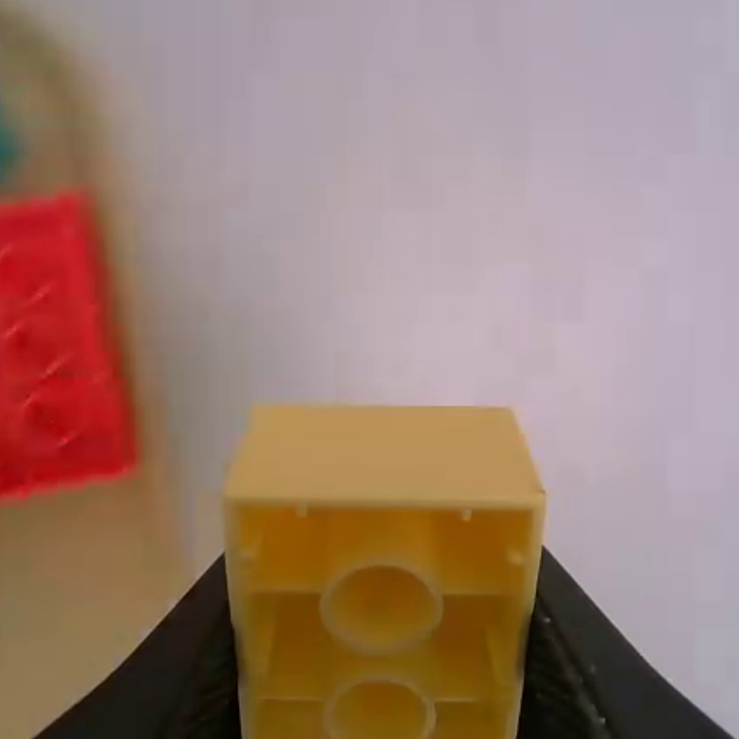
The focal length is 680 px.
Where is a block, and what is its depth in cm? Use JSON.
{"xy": [384, 526], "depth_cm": 7.1}
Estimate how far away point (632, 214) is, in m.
0.18
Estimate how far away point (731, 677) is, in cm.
20.0
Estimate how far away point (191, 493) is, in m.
0.17
